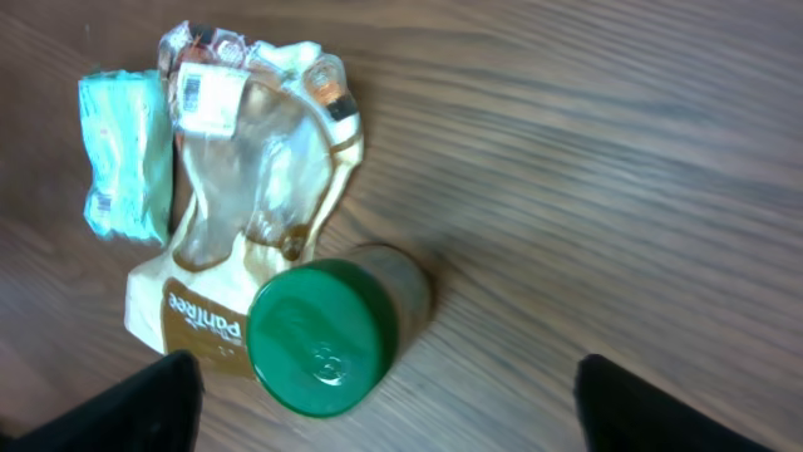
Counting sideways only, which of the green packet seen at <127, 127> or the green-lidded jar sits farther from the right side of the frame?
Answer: the green packet
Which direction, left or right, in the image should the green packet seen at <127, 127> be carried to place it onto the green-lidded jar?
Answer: right
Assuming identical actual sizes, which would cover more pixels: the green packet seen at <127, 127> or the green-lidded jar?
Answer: the green-lidded jar
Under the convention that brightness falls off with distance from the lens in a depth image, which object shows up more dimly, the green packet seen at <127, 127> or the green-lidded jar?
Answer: the green packet
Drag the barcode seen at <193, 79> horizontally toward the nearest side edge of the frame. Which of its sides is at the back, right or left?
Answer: right
